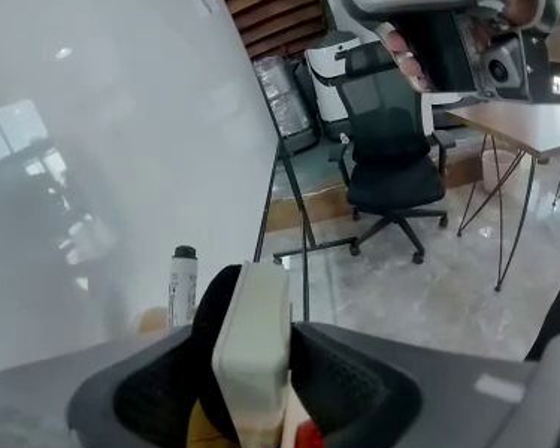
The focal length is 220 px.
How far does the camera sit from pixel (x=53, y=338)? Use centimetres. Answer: Approx. 7.9 cm.
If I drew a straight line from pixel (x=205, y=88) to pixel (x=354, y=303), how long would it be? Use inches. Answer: Approx. 48.9 in.
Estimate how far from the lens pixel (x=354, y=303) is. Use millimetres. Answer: Approx. 1228 mm.
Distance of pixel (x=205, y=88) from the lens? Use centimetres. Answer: Approx. 35.2 cm.
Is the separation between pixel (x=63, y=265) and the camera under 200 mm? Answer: Yes.
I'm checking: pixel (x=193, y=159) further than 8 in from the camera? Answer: Yes.
